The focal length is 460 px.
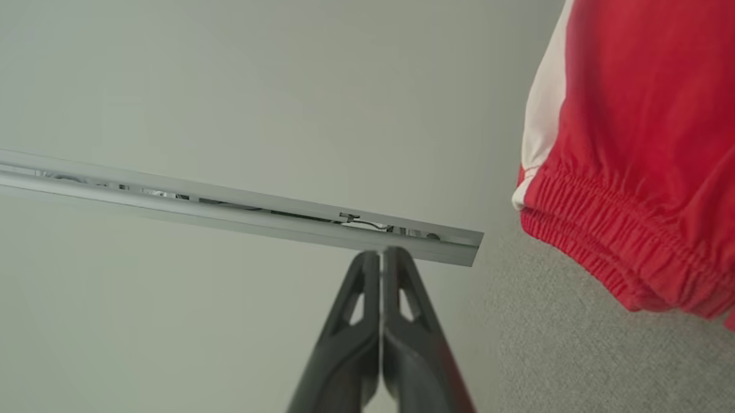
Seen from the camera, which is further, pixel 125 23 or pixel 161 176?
pixel 161 176

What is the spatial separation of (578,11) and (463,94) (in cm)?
51.5

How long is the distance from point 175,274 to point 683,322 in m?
0.80

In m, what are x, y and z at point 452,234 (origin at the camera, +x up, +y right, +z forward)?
(-0.050, 0.148, 0.814)

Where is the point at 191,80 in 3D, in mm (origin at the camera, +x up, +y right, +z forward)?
(185, -259, 694)

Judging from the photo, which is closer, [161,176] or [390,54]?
[390,54]

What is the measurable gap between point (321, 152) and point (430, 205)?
203 millimetres

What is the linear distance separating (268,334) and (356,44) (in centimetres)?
55.1

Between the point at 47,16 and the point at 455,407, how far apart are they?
803 mm

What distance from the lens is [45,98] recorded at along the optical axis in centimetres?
70.4

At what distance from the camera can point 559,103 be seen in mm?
203

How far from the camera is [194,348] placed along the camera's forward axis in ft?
2.97

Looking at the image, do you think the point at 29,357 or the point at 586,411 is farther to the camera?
the point at 29,357

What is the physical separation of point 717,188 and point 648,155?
0.03 metres

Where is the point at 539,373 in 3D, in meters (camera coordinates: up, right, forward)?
(-0.107, 0.109, 0.289)

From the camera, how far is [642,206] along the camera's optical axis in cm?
16.0

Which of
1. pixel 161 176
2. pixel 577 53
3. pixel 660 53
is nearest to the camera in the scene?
pixel 660 53

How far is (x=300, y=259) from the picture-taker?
2.690 feet

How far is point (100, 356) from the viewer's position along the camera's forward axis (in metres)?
0.92

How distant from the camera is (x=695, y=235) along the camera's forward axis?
0.14 metres

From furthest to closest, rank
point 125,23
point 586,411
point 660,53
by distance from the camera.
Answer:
point 125,23 > point 586,411 > point 660,53

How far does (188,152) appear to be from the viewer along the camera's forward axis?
743 millimetres

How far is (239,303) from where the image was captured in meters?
0.86
